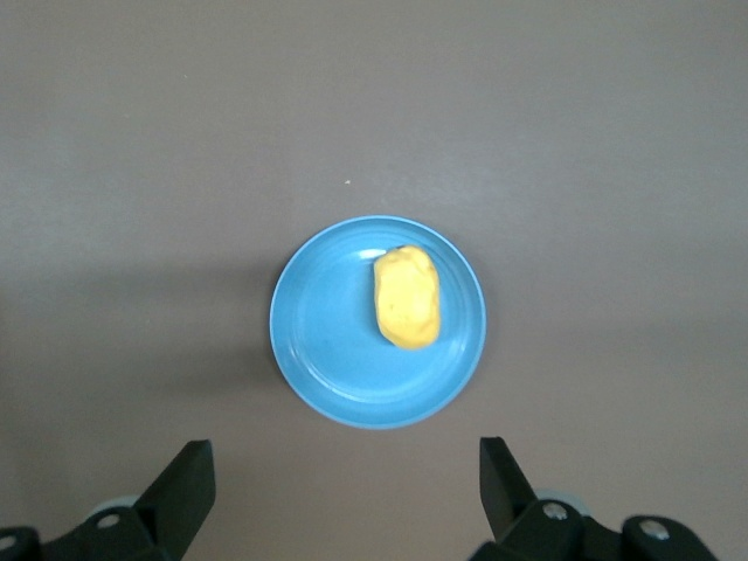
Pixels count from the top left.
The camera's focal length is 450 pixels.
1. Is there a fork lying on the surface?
No, there isn't
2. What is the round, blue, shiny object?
A plate
3. Find the left/right offset of the plate at pixel (333, 339) relative to the tips of the gripper. A rough figure will do.
My estimate is 3 centimetres left.
4. How far does the arm still need to advance before the fingertips are even with the plate at pixel (333, 339)? A rough figure will do.
I'd say 27 centimetres.
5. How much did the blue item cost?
I can't tell from the photo
